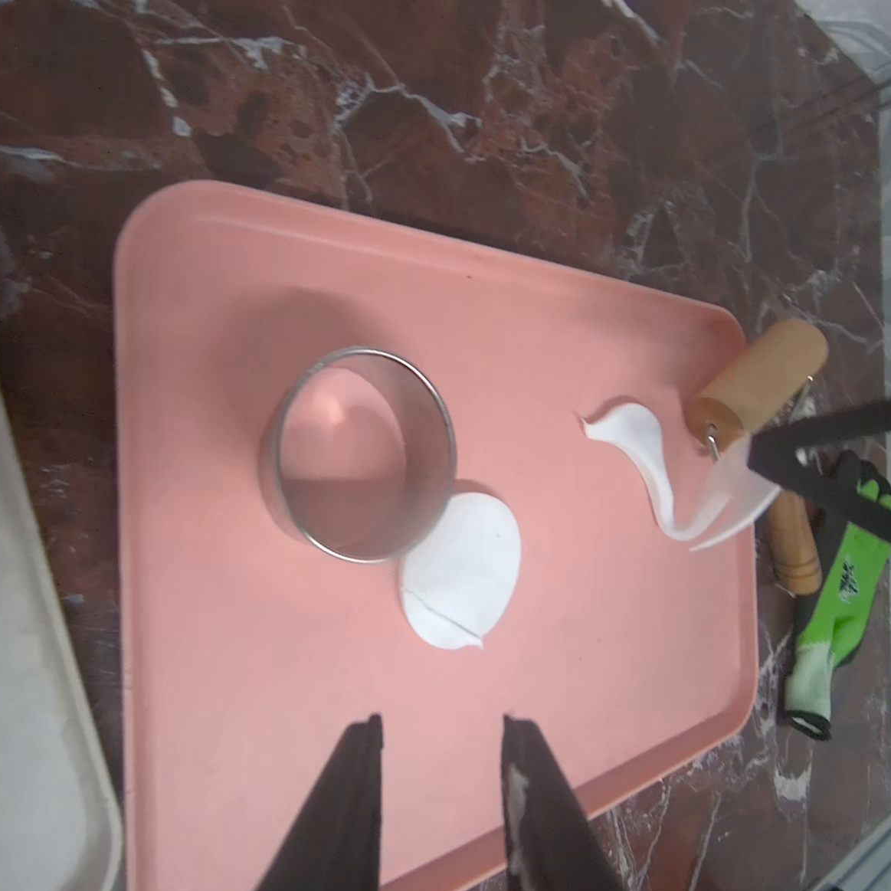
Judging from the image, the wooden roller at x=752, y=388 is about 101 mm long.
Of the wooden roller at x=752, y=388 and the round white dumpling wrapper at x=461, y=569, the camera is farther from the wooden roller.
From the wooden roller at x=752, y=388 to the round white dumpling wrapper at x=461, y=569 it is 216 mm.
